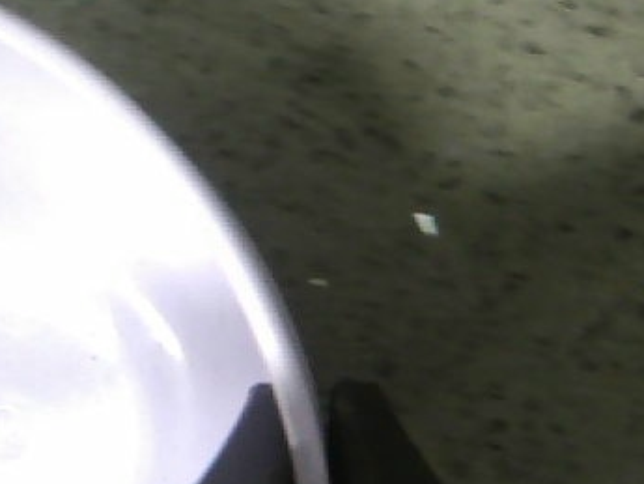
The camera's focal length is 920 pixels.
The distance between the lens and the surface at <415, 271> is 14.1 cm.
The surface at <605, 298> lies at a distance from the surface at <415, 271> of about 2.8 cm.
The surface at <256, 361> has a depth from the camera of 13.4 cm.
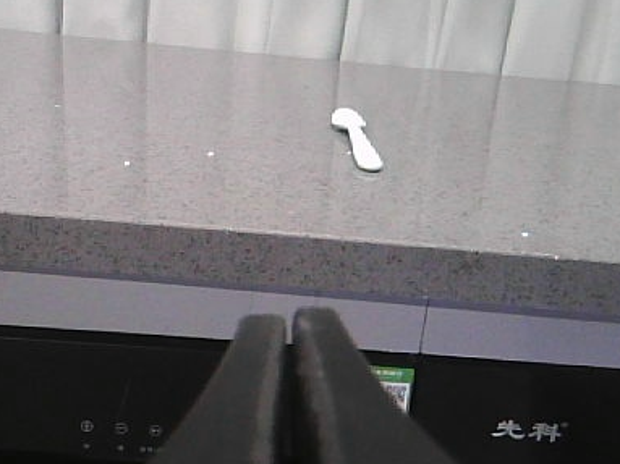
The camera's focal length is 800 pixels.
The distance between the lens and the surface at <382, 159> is 69.2 cm.
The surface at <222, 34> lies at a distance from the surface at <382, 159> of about 49.4 cm.
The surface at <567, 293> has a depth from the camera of 54.1 cm.
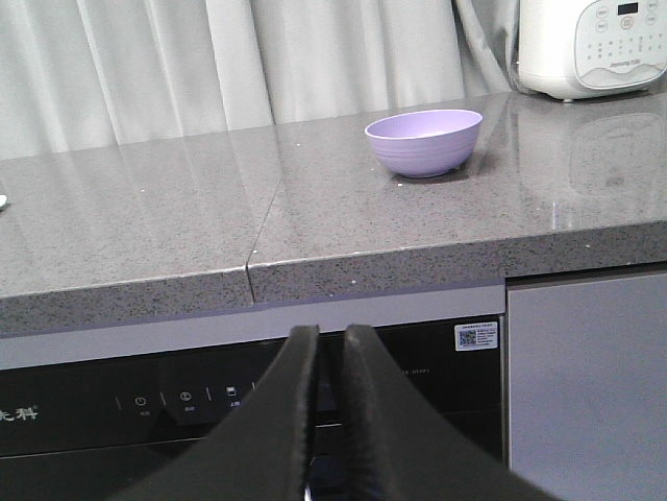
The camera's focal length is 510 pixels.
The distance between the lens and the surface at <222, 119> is 104.8 cm.
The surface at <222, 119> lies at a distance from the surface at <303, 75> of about 18.7 cm.
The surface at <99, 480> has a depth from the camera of 57.8 cm.
